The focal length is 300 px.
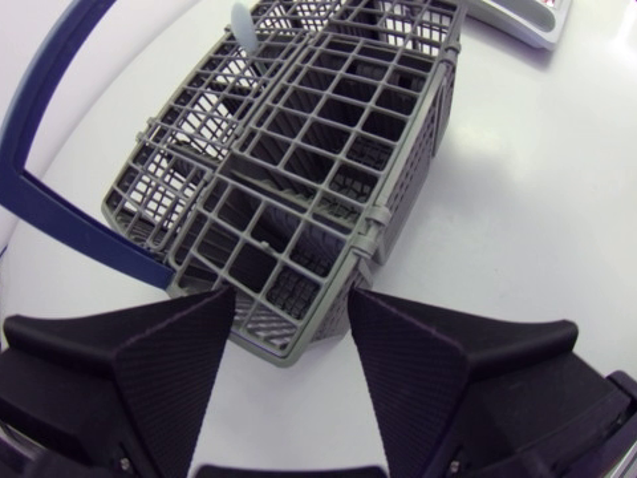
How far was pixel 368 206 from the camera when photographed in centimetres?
11.1

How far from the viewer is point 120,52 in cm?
40.5

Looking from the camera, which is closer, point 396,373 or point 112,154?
point 396,373

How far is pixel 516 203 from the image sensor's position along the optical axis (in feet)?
0.666

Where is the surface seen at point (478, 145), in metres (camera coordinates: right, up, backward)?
(0.139, 0.077, -0.224)

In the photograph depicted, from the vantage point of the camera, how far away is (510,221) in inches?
7.93

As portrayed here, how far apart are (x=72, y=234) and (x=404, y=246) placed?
0.670 feet

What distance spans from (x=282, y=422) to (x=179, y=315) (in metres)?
0.185

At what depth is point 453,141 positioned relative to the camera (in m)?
0.230

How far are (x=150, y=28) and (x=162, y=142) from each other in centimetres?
51.0

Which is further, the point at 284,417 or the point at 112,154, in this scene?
the point at 112,154

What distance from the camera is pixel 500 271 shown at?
0.194 metres

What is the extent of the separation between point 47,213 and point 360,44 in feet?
0.508

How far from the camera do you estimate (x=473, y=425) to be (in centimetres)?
3.8

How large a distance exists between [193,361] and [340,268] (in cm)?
6.0

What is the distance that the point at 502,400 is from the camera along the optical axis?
0.037m

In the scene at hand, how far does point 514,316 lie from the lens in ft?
0.599

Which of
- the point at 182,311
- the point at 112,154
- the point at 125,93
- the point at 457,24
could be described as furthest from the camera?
the point at 125,93

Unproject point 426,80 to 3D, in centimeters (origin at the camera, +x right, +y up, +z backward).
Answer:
(5.1, 7.1, -11.7)

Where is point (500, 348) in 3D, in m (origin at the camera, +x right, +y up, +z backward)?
(0.031, -0.019, -0.042)

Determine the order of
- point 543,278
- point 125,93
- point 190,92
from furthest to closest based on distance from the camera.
1. point 125,93
2. point 543,278
3. point 190,92

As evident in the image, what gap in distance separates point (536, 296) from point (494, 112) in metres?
0.166

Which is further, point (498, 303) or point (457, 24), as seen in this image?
point (498, 303)
